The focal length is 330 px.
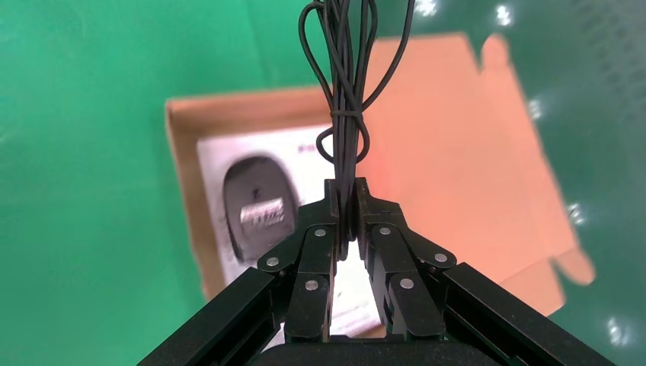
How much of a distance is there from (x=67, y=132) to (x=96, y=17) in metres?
0.11

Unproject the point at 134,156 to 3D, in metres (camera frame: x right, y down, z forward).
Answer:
(-0.156, -0.024, 0.271)

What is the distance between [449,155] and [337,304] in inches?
7.23

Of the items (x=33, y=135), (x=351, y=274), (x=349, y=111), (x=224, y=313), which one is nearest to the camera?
(x=224, y=313)

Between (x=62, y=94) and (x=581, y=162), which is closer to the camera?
(x=62, y=94)

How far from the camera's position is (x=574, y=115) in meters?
0.51

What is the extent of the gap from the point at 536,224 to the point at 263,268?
377 millimetres

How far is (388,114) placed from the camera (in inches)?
12.52

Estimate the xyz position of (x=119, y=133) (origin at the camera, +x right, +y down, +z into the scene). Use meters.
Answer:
(-0.168, -0.044, 0.270)

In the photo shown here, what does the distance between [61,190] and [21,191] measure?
0.073 ft

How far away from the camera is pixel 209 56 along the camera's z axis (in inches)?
12.66

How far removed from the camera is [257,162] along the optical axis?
30.5 centimetres

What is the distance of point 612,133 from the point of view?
0.51 m

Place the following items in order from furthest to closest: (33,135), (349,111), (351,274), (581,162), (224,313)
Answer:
(581,162) → (351,274) → (33,135) → (349,111) → (224,313)

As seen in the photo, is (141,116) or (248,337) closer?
(248,337)

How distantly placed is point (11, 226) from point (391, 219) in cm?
26.1

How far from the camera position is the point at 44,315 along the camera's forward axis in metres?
0.22

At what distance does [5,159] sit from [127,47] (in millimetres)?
128

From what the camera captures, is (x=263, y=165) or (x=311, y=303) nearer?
(x=311, y=303)

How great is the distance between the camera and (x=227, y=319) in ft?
0.26

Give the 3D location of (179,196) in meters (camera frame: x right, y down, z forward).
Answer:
(-0.123, 0.008, 0.279)

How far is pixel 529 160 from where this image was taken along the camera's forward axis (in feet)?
1.28

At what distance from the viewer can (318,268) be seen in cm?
9.7
